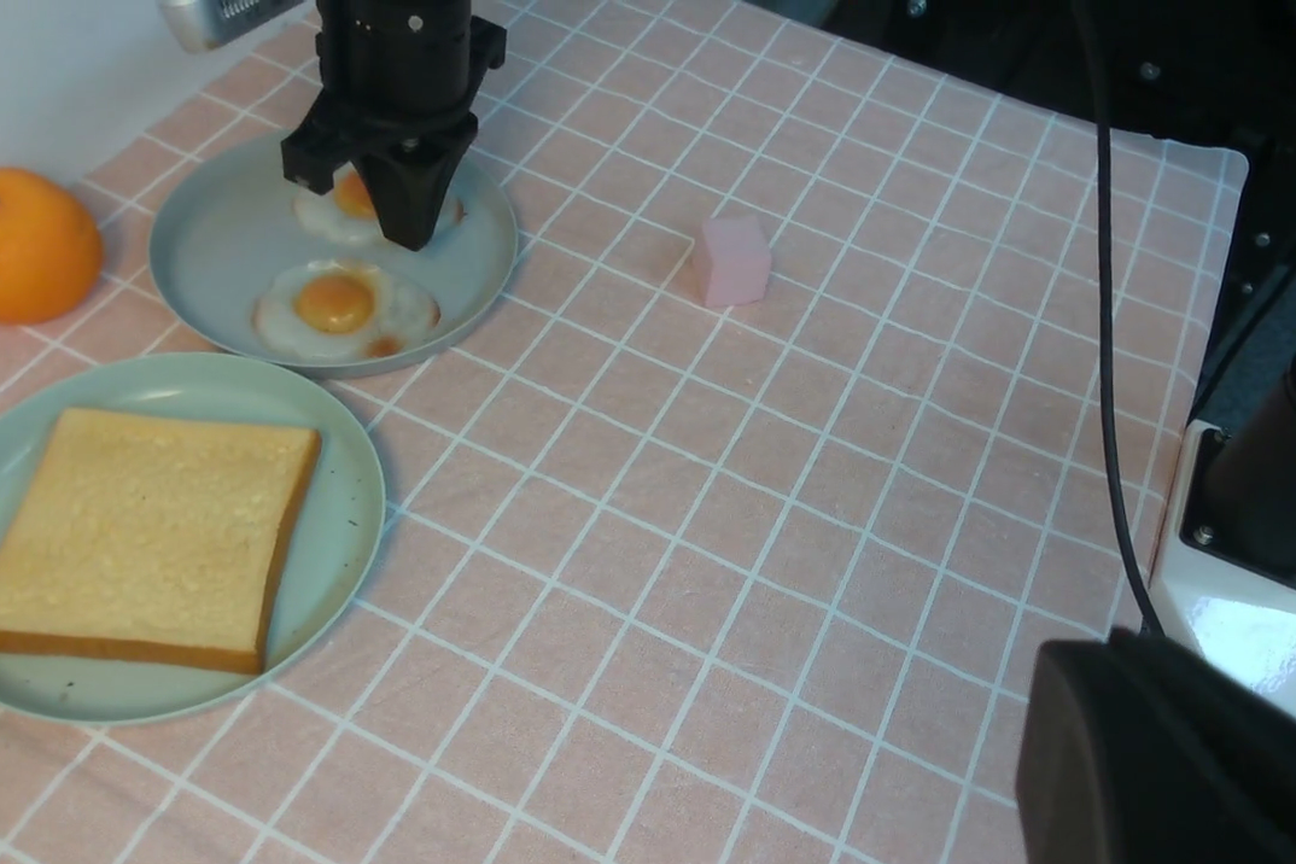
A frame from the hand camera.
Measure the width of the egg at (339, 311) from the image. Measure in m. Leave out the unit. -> 0.097
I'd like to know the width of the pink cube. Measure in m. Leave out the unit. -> 0.043
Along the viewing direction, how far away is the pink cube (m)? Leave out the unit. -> 0.614
